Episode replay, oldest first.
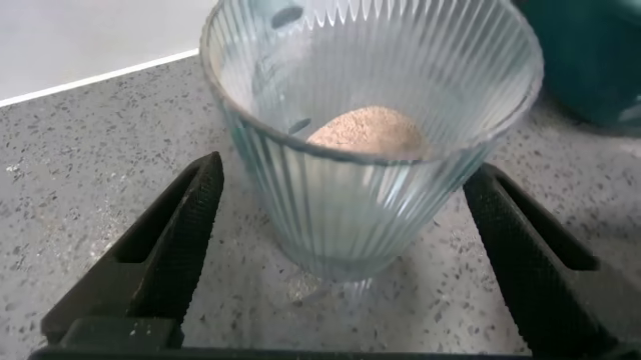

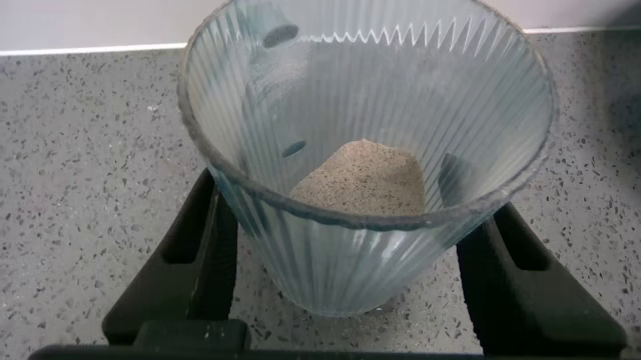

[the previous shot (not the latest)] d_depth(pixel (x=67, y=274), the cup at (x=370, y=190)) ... 8.7 centimetres
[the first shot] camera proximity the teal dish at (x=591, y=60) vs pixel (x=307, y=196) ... Pixel (x=307, y=196)
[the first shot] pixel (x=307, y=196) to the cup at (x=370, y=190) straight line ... 1.6 centimetres
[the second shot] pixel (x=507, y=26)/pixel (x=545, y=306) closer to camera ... Pixel (x=545, y=306)
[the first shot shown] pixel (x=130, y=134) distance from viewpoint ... 20.4 centimetres
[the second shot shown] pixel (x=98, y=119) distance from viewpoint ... 21.5 centimetres
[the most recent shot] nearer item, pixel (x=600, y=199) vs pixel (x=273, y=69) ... Pixel (x=273, y=69)
